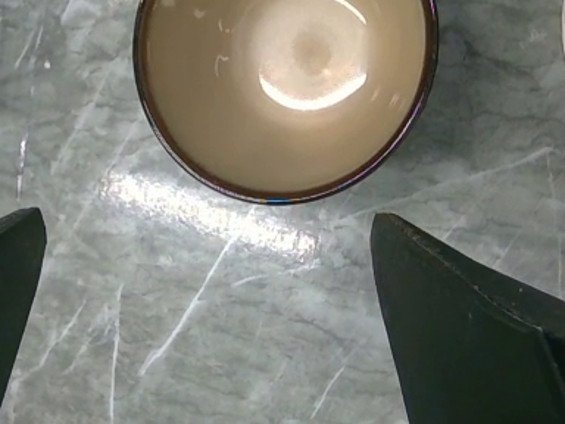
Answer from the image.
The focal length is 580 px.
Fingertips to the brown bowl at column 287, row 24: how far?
The fingertips are 0.129 m from the brown bowl at column 287, row 24.
